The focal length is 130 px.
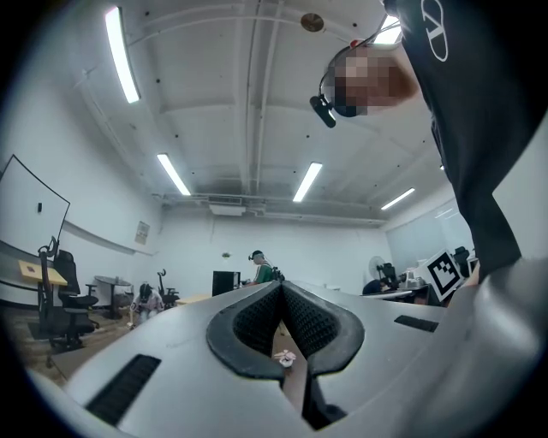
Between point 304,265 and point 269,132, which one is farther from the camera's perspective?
point 304,265

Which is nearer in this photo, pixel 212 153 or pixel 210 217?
pixel 212 153

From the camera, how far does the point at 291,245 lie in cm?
389.5

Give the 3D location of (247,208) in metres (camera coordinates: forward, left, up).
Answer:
(3.607, 0.861, 0.287)

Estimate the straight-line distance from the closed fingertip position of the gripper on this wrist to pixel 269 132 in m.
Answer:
2.804

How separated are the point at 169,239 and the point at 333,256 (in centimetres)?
518.0

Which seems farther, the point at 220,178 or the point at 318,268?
the point at 318,268

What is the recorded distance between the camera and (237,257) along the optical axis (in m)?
3.505

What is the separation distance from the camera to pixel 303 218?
3.955 metres

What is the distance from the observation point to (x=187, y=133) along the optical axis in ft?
6.396

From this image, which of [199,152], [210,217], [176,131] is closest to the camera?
[176,131]

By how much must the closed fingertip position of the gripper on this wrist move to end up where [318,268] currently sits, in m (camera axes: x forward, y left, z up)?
(3.609, -1.202, -1.468)

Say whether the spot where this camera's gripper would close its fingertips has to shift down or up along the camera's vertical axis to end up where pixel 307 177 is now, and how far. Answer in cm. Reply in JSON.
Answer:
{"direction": "up", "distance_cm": 83.1}

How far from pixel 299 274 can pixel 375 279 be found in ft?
8.452

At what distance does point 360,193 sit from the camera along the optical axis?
4.273m

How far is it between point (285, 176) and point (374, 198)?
3.858m

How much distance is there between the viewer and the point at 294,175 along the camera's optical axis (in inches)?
137.40

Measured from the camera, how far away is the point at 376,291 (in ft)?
9.591

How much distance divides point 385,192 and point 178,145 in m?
6.584

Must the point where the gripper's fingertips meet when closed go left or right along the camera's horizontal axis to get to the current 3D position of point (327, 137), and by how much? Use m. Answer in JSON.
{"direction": "right", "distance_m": 1.039}

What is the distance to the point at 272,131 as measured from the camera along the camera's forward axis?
2272mm

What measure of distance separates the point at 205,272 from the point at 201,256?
0.474 metres

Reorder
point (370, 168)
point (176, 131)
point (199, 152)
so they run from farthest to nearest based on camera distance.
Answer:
point (370, 168)
point (199, 152)
point (176, 131)

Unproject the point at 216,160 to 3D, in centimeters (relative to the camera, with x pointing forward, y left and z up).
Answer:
(269.3, 143.9, 134.8)

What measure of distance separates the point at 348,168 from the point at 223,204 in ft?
11.733

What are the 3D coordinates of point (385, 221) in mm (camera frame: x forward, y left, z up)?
(4334, -4300, -145)

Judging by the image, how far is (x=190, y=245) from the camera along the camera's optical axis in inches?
132.00
